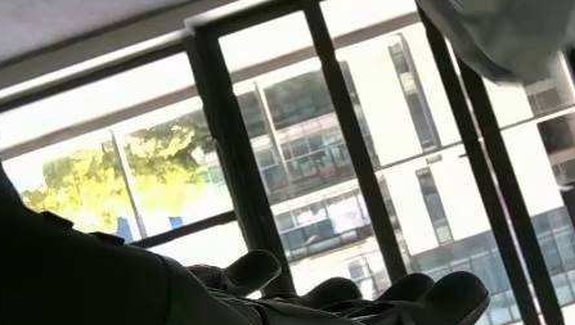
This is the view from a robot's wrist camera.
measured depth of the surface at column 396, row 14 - 2.48 meters
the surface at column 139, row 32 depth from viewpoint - 2.53 meters
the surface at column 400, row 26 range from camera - 2.47 meters
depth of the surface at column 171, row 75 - 2.63 meters
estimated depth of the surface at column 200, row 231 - 2.59 meters
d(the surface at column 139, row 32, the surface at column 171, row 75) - 0.24 meters
